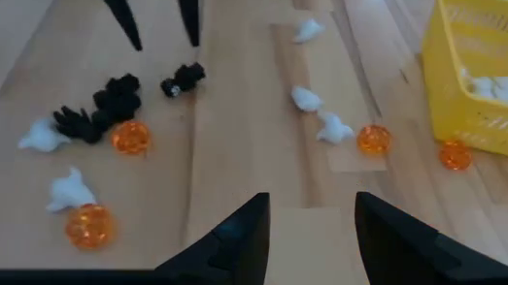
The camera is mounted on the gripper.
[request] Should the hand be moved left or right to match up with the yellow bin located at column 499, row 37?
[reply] Right, no doubt.
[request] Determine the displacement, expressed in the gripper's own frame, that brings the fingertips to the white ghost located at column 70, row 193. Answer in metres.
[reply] You'd move 0.128 metres to the left, 0.027 metres down and 0.057 metres forward.
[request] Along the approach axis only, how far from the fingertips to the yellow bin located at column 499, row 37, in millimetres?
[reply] Around 225 millimetres forward.
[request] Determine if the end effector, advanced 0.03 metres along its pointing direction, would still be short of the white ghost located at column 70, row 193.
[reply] Yes.
